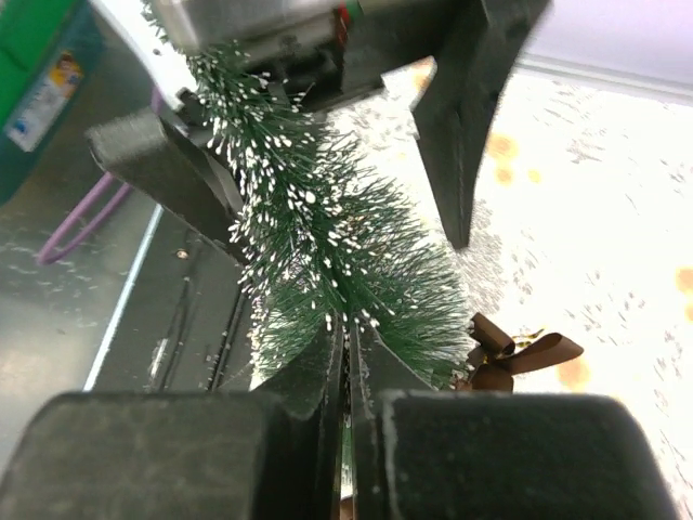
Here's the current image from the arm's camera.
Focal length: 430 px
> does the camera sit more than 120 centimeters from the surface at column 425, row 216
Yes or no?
No
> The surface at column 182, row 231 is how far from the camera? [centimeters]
49.9
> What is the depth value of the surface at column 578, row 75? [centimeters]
58.1
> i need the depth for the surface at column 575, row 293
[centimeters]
48.2
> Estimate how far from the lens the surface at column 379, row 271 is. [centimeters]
14.6
